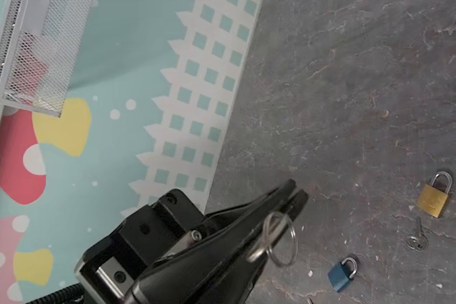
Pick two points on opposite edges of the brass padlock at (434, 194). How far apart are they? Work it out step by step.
Real size ≈ 4.5 cm
Endpoints: (426, 212), (446, 171)
Size in the image = √((446 − 426)² + (212 − 171)²) = 46 px
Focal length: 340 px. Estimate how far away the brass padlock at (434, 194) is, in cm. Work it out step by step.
Distance = focal length × real size / size in the image = 340 × 4.5 / 46 = 33.3 cm
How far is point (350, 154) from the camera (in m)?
0.454
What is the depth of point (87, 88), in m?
0.670
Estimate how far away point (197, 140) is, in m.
0.807
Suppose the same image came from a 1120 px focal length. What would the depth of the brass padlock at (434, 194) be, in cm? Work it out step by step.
Distance = focal length × real size / size in the image = 1120 × 4.5 / 46 = 109.6 cm
